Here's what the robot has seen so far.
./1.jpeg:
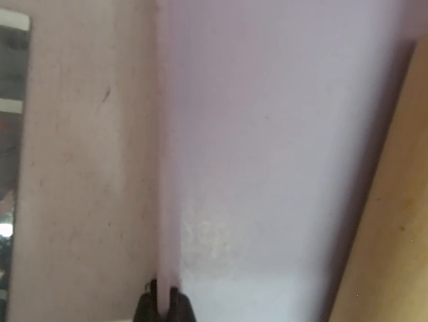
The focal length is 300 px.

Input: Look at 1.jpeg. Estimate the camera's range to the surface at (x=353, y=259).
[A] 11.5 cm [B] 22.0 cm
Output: A
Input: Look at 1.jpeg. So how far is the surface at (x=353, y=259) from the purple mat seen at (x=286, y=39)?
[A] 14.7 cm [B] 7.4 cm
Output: B
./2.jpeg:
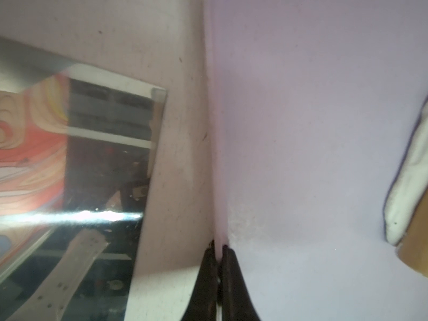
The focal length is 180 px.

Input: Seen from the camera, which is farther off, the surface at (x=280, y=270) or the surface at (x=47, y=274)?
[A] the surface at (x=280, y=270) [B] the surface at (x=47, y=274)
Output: A
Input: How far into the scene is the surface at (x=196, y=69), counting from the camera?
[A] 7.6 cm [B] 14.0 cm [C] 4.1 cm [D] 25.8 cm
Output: A
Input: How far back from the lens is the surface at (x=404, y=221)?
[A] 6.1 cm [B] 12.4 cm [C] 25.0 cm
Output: B
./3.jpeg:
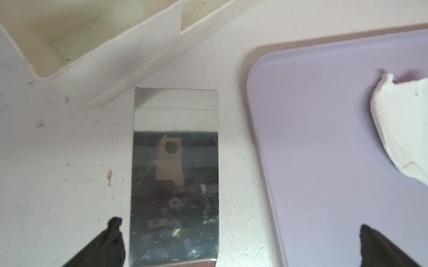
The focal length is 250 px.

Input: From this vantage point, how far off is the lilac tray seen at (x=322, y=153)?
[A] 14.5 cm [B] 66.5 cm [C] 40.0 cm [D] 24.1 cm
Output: D
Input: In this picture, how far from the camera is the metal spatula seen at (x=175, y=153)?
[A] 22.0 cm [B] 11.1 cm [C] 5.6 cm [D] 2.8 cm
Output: A
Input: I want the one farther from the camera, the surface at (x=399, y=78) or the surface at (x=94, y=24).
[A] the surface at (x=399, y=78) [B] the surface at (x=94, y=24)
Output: A
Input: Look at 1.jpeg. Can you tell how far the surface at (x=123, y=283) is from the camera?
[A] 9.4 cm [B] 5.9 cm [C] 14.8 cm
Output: A
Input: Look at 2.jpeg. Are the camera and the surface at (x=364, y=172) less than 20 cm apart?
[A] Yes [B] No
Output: A
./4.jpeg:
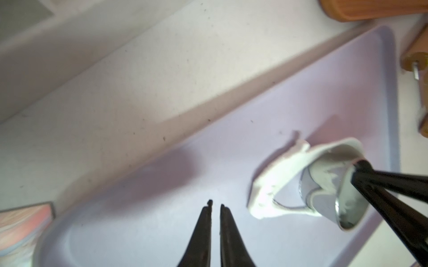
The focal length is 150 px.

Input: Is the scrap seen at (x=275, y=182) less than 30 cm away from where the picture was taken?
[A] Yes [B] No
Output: A
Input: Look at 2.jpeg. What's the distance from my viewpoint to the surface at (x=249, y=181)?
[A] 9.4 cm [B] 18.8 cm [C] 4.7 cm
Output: A
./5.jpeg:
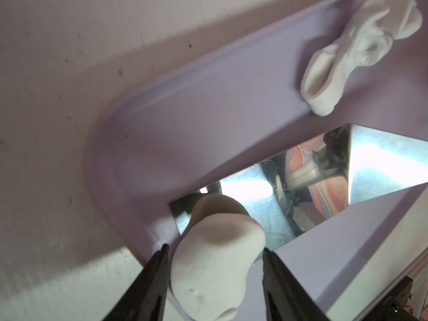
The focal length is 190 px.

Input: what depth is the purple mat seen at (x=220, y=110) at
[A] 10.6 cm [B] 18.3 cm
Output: A
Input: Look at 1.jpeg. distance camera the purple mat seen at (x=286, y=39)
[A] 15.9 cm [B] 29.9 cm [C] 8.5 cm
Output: C
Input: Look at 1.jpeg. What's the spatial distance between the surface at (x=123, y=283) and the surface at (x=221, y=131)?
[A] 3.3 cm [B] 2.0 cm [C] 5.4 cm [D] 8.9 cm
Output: C
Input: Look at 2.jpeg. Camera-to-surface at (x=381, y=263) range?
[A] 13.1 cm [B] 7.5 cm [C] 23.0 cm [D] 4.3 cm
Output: A
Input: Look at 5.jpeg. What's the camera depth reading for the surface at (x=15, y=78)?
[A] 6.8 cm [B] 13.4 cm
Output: A
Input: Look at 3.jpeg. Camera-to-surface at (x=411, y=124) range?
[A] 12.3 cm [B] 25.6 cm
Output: B
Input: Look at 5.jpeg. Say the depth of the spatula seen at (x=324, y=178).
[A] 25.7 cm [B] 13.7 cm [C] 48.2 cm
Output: B
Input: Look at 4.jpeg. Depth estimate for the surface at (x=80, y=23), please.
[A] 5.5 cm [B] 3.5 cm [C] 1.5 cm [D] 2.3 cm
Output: A
